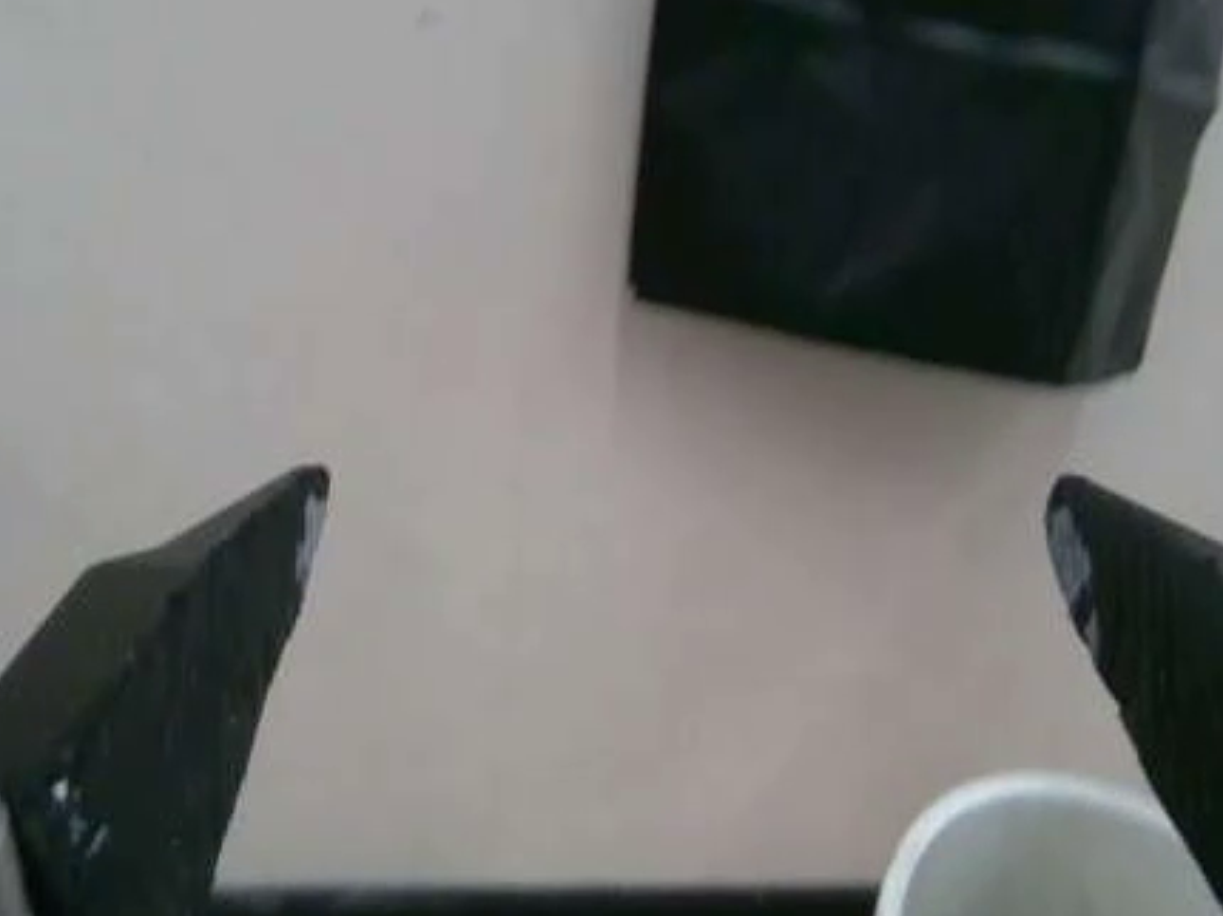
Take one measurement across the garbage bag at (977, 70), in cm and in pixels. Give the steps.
True size ≈ 28.9 cm
Opposite edges: (656, 26), (1211, 103)
Size in the image = √((1211 − 656)² + (103 − 26)²) = 560 px
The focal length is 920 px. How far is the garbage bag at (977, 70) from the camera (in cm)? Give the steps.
Depth = focal length × true size / size in the image = 920 × 28.9 / 560 = 47.5 cm
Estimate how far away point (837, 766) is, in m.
0.671
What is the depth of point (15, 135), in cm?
44.9
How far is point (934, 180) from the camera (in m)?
0.457
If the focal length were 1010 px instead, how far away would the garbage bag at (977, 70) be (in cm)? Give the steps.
Depth = focal length × true size / size in the image = 1010 × 28.9 / 560 = 52.1 cm
